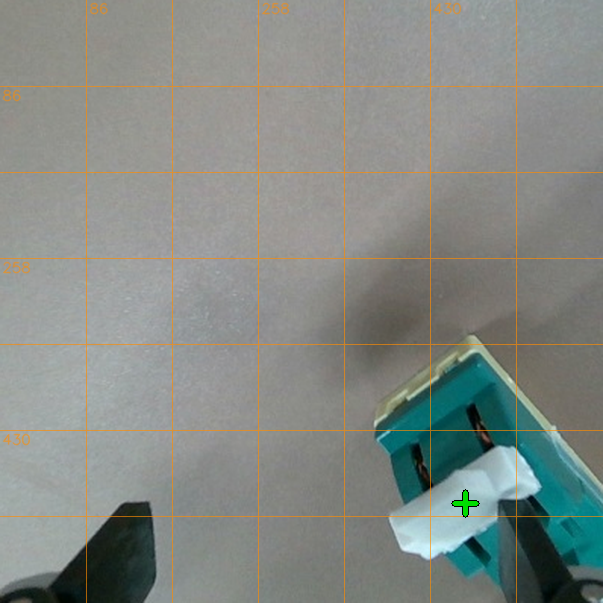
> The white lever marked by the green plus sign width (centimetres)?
1.7
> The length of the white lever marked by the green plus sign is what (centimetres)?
4.1
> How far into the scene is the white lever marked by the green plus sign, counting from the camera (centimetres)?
15.1
